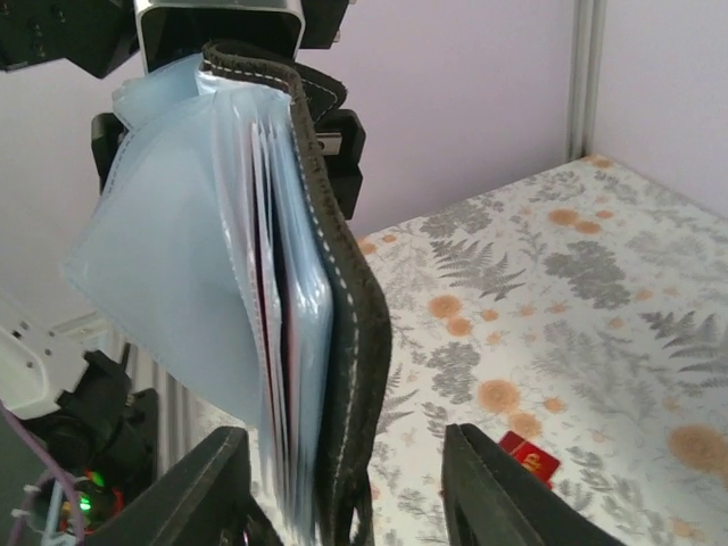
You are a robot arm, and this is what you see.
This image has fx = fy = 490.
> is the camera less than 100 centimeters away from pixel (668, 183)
yes
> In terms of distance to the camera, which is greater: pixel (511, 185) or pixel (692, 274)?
Looks like pixel (511, 185).
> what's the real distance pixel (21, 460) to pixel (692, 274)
Around 82.0 centimeters, point to point.
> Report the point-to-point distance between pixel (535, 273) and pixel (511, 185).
The distance is about 21.7 centimeters.
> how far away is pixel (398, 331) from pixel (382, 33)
I'd say 39.2 centimeters.
